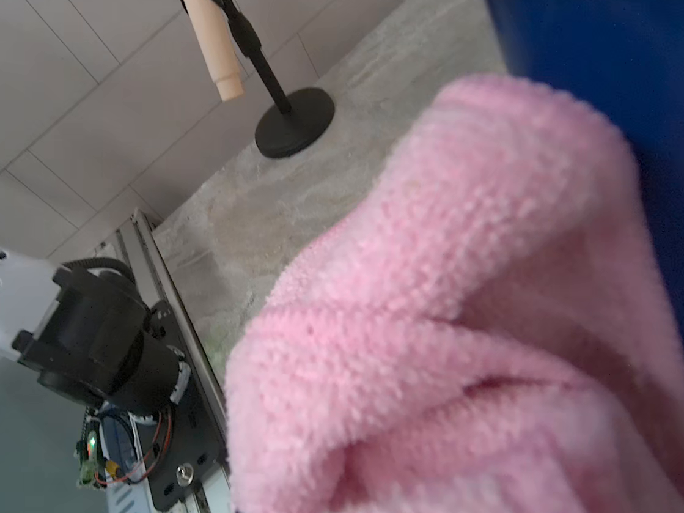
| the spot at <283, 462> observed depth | 0.057 m |
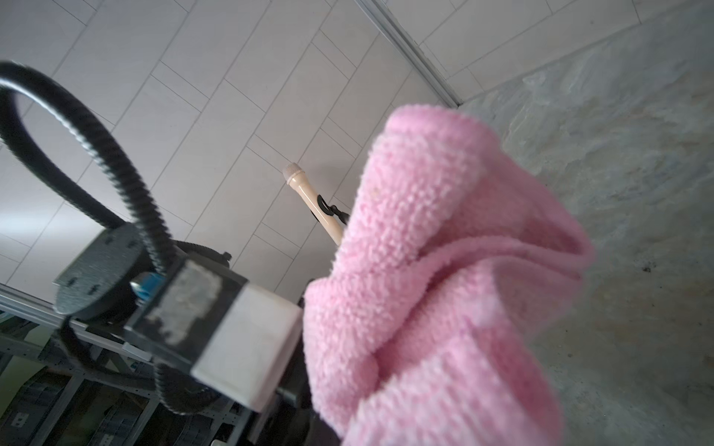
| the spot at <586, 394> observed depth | 0.243 m |
